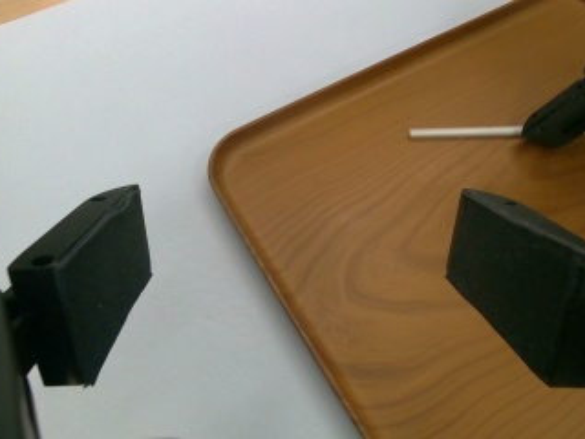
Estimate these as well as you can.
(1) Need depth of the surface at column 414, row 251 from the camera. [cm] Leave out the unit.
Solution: 23
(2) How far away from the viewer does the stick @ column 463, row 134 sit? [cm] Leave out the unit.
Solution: 27
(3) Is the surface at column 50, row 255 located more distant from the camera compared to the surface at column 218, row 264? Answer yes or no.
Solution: no
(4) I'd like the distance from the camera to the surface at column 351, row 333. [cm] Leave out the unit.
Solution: 21
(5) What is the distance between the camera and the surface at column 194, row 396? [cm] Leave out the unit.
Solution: 20
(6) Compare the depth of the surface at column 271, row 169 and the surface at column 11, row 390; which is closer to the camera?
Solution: surface at column 11, row 390
